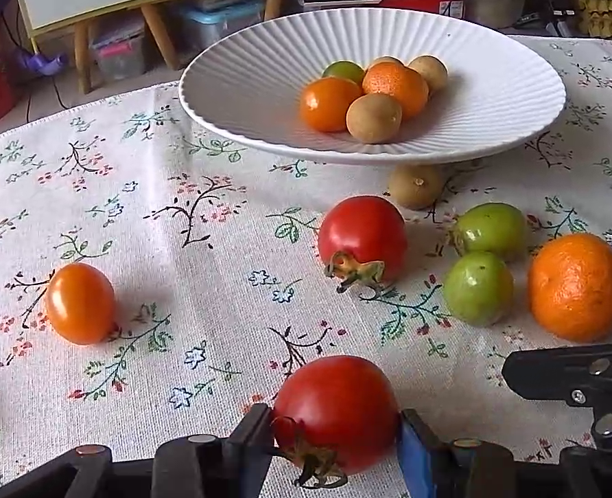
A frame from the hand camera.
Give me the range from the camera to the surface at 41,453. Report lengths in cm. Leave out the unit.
15.6
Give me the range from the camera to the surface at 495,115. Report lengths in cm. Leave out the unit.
24.3
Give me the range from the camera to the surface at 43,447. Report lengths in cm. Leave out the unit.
15.8
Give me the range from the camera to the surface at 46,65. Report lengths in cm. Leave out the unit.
98.4
